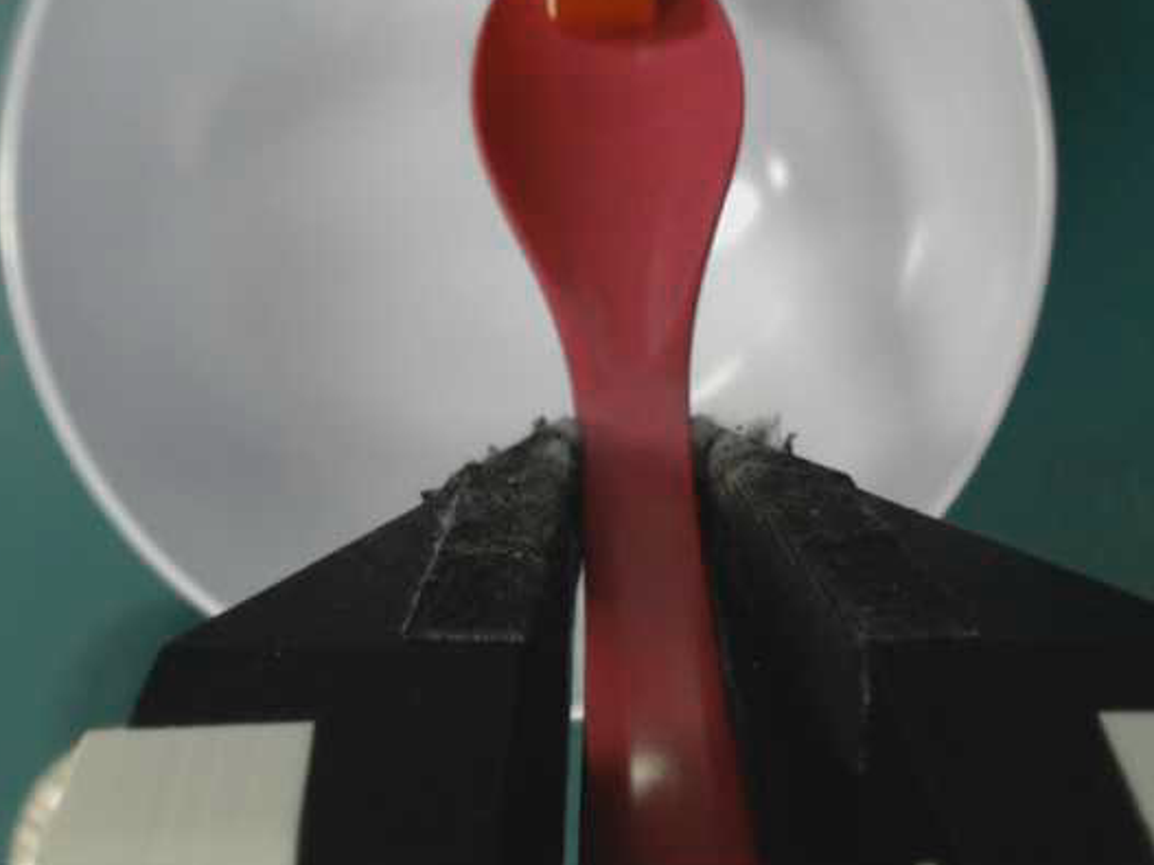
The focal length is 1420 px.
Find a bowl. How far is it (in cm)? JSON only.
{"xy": [257, 259], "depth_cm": 25.0}
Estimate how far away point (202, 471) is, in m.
0.233
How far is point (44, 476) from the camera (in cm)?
28.8
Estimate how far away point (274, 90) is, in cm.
24.6
